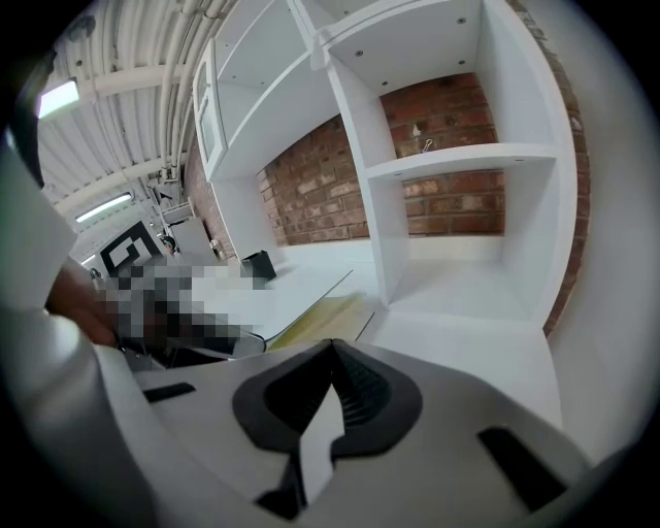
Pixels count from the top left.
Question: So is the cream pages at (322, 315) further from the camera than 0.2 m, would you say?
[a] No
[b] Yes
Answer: b

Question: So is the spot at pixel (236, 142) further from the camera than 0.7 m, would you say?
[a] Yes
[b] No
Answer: b

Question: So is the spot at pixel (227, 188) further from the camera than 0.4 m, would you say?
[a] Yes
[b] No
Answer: a

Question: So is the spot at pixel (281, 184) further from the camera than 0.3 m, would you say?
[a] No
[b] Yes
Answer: b

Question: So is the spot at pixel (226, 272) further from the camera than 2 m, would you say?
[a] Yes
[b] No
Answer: b

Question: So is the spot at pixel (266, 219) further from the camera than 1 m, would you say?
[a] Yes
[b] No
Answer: b

